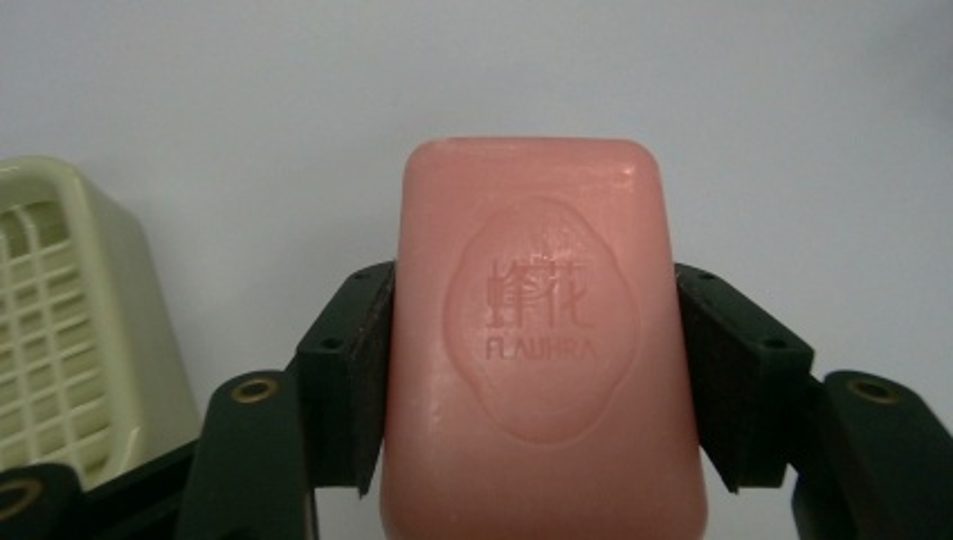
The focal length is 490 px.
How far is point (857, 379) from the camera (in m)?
0.07
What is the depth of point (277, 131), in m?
0.21
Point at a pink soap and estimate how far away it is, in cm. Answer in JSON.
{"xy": [540, 442], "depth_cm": 7.4}
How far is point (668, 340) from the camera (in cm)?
8.1
